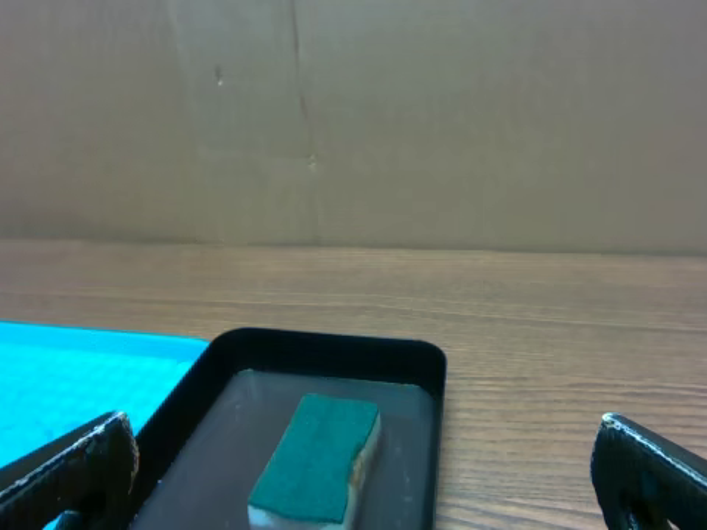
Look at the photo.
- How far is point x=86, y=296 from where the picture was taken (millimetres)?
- ~566 millimetres.
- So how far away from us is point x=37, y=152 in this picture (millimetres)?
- ~692 millimetres.
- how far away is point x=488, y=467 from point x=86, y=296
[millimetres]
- ~487 millimetres.
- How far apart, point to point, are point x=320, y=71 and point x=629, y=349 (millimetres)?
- ~436 millimetres.
